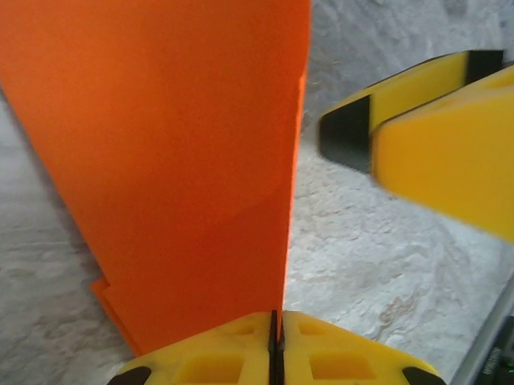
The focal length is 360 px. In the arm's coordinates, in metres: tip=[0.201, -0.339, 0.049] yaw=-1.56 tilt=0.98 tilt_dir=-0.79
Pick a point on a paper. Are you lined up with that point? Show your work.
Paper: at (174, 139)
Going straight down, the gripper lands at: (198, 316)
Gap right in the picture ≈ -0.011 m
Gap up in the picture ≈ 0.056 m
Picture right, in the arm's axes = (cos(yaw), sin(yaw)) = (cos(-1.56), sin(-1.56)) = (0.011, -1.000)
Picture up, in the arm's axes = (-sin(yaw), cos(yaw)) = (1.000, 0.011)
Move = gap right × picture right + gap up × picture up = -0.011 × (0.011, -1.000) + 0.056 × (1.000, 0.011) = (0.056, 0.012) m
Goal = tip + move = (0.201, -0.339) + (0.056, 0.012) = (0.257, -0.327) m
Distance to move = √(0.056² + 0.012²) = 0.057 m
Lined up (within 0.02 m)? 0.057 ≥ 0.02, so no
